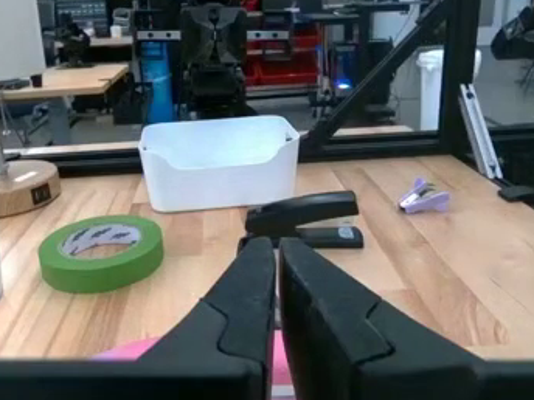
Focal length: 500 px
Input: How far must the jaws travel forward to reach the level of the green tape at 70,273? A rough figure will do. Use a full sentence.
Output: Along the tool axis, the green tape at 70,273 sits beyond the tool tip by 297 millimetres.
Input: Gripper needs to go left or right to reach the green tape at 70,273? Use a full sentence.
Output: With respect to the fingers, the green tape at 70,273 is located on the left.
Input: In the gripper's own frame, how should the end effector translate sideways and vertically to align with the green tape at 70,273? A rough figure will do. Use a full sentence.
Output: To center the green tape at 70,273 on the tool axis, the gripper moves 156 millimetres to the left and 180 millimetres down.
